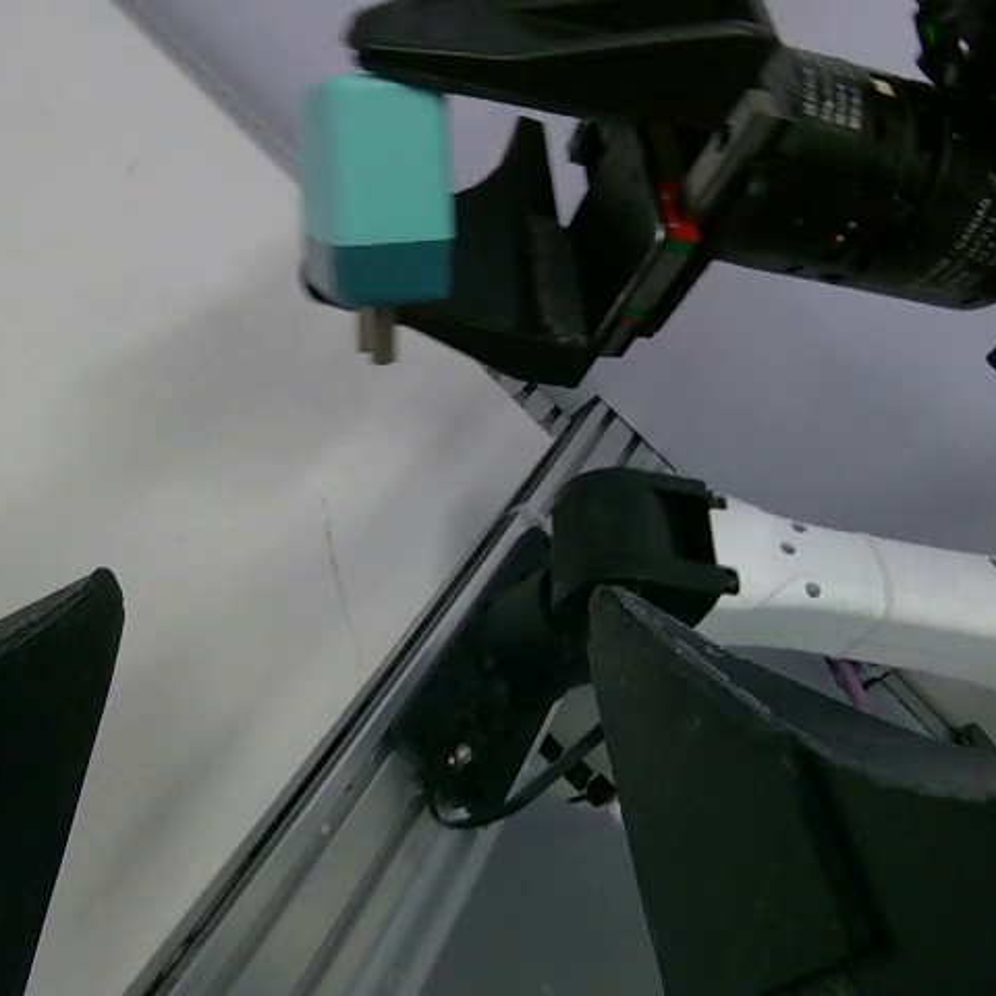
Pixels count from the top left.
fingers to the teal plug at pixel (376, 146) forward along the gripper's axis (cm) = 8
